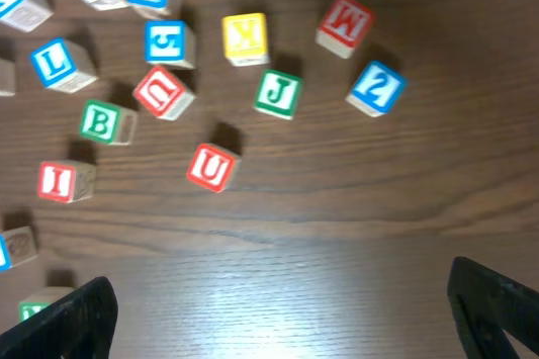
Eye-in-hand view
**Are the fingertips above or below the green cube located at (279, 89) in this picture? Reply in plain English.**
The fingertips appear below the green cube located at (279, 89) in the picture.

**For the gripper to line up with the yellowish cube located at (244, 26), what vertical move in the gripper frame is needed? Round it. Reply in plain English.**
From the hand camera's perspective, the yellowish cube located at (244, 26) is offset from the gripper centerline by 7 centimeters up.

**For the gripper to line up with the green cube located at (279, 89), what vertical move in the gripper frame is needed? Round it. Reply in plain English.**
From the hand camera's perspective, the green cube located at (279, 89) is offset from the gripper centerline by 3 centimeters up.

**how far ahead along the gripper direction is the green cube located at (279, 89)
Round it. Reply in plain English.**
The along-axis distance from the fingertips to the green cube located at (279, 89) works out to 18 centimeters.

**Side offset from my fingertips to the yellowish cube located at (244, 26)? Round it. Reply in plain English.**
Taken left-right from the claw, the yellowish cube located at (244, 26) is located 2 centimeters to the left.

